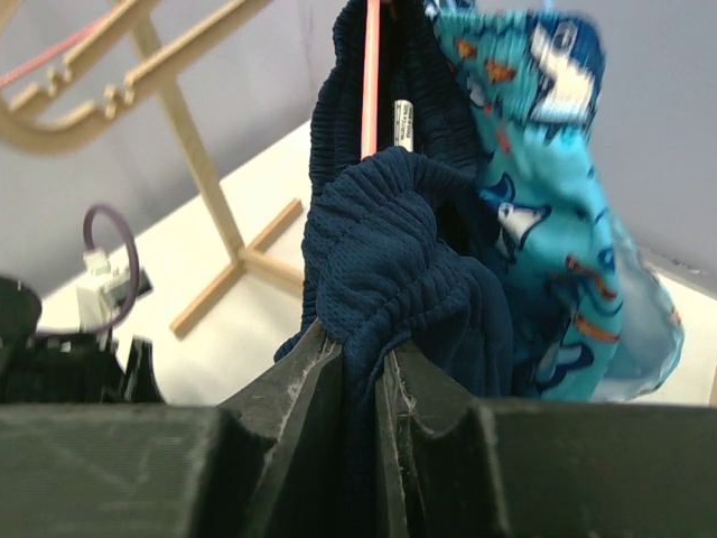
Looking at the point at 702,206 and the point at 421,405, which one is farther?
the point at 702,206

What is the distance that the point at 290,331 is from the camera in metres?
0.625

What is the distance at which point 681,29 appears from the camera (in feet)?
1.533

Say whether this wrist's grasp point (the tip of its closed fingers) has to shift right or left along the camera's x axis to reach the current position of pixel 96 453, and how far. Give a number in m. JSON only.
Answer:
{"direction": "left", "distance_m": 0.017}

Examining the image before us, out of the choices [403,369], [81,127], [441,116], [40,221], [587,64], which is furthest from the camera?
[40,221]

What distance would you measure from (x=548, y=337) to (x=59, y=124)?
24.6 centimetres

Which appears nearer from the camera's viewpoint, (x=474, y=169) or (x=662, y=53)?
(x=474, y=169)

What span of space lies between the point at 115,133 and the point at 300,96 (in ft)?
1.207

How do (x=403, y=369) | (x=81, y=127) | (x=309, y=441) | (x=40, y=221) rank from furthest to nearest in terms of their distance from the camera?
(x=40, y=221)
(x=81, y=127)
(x=403, y=369)
(x=309, y=441)

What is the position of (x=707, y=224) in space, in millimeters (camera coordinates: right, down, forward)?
(418, -53, 565)

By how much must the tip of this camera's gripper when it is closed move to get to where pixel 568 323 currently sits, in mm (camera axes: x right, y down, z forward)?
(74, 2, 20)

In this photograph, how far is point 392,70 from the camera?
0.582 feet

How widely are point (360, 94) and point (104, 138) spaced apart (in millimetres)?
669

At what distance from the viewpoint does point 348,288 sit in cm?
11.7

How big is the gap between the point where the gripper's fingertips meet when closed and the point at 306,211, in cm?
63.5

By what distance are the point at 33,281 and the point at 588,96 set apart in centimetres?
82.9

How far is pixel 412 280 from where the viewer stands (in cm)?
12.3

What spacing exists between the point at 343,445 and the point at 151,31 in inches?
18.84

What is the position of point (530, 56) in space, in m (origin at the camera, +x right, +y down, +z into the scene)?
(0.054, -0.067, 0.150)

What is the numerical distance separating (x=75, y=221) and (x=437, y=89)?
735mm

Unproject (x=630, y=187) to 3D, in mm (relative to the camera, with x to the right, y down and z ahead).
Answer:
(351, -105, 613)

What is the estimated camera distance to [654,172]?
57.5cm

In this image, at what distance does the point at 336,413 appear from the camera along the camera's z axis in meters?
0.103

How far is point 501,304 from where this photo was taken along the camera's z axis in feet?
0.503

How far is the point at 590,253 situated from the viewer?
6.07 inches

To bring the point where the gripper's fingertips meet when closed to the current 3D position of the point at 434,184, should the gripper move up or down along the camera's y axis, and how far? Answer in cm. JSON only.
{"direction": "up", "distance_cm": 4.3}
